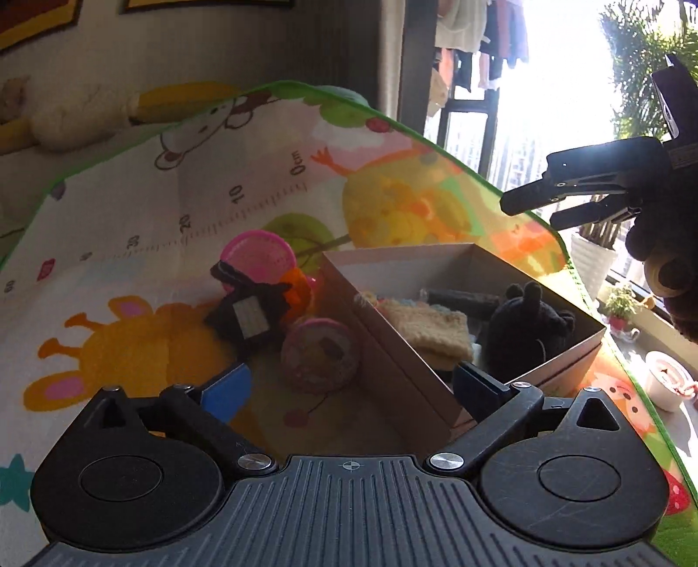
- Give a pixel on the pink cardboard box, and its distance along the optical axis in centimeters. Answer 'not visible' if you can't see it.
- (x=393, y=353), 19.7 centimeters
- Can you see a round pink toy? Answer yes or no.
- yes
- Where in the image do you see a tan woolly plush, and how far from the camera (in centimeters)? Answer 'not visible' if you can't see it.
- (x=430, y=327), 25.4 centimeters
